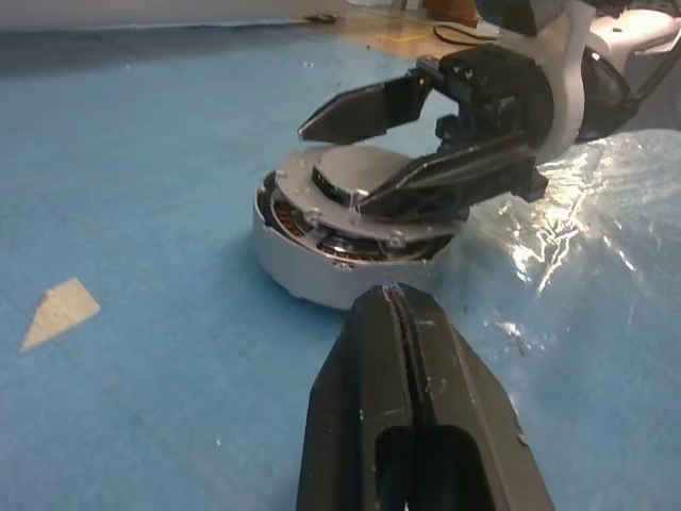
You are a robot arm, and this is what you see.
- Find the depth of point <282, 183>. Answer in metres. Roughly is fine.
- 0.18 m.
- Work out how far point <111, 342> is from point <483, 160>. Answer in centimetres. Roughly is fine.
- 16 cm.
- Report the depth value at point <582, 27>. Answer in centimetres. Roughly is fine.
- 17 cm.
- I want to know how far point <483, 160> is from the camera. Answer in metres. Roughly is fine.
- 0.17 m.
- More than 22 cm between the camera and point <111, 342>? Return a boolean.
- False
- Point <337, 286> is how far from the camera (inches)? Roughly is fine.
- 7 in.
